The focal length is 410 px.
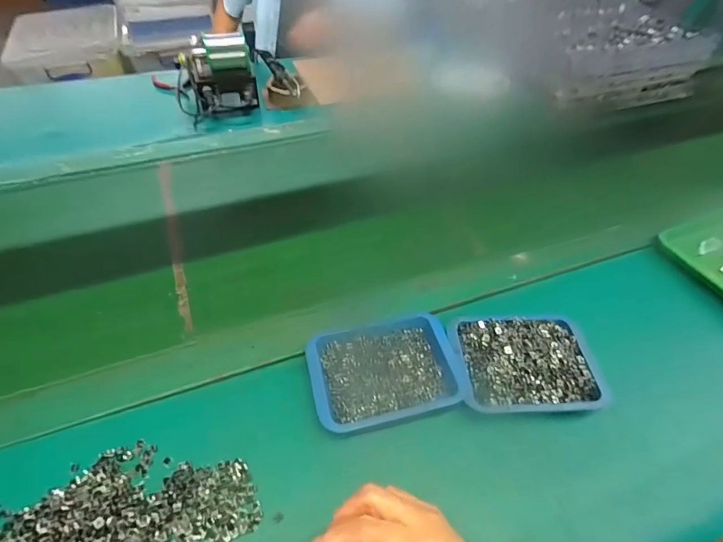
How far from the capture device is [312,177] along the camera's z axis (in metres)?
1.076

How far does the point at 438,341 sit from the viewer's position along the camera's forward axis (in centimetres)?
46.2

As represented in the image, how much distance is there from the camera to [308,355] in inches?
17.68

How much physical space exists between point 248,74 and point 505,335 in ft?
2.187

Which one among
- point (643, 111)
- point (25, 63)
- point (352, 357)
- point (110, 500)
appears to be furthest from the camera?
point (25, 63)

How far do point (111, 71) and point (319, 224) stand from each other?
163.8cm

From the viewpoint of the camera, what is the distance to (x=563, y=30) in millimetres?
923

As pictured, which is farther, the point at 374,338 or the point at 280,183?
the point at 280,183

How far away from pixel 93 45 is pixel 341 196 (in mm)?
1660

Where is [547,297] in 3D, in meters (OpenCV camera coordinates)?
(0.317, 0.045, 0.693)

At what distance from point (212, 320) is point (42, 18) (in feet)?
7.231

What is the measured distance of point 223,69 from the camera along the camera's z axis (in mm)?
751

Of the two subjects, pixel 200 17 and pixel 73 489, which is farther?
pixel 200 17

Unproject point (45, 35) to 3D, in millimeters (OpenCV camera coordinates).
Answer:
(-1436, -1072, 1847)

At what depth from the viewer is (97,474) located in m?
0.371

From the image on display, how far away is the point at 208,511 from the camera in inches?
14.08

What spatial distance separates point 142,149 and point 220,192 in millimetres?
331

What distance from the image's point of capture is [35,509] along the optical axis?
0.348 metres

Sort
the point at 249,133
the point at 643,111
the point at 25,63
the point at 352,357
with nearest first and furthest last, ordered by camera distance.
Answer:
the point at 352,357 → the point at 249,133 → the point at 643,111 → the point at 25,63

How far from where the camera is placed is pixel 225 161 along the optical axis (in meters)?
1.012

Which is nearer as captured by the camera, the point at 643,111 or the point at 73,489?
the point at 73,489

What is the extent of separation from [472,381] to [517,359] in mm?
55

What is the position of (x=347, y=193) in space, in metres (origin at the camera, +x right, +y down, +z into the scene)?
(-0.036, -0.192, 1.004)
